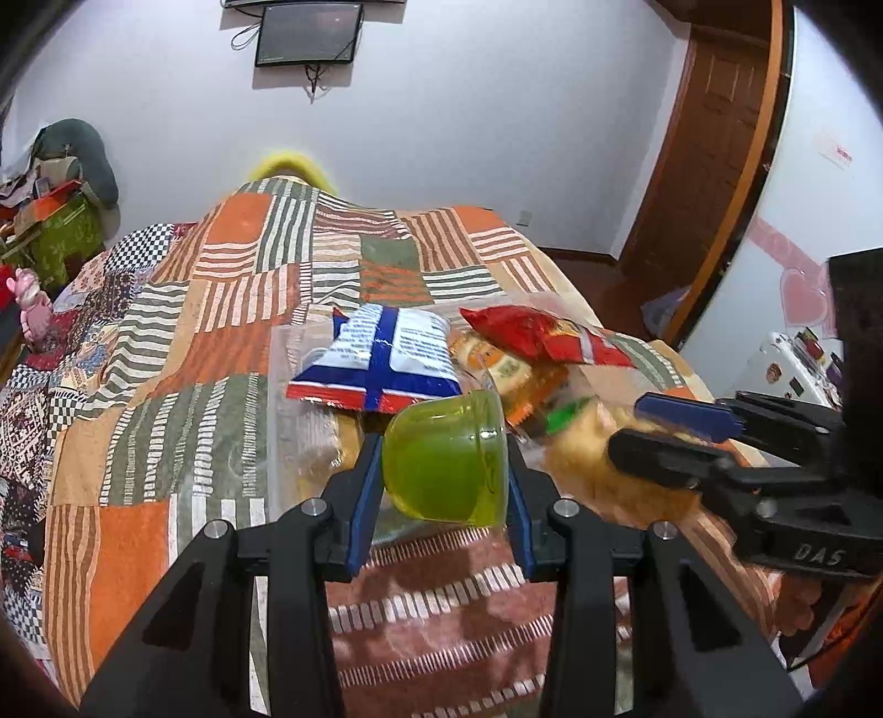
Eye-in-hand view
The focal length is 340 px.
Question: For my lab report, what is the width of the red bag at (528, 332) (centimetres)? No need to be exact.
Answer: About 3 cm across.

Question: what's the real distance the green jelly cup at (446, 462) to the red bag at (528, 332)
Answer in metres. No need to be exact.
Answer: approx 0.15 m

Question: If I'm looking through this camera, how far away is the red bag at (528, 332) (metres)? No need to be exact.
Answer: Roughly 0.22 m.

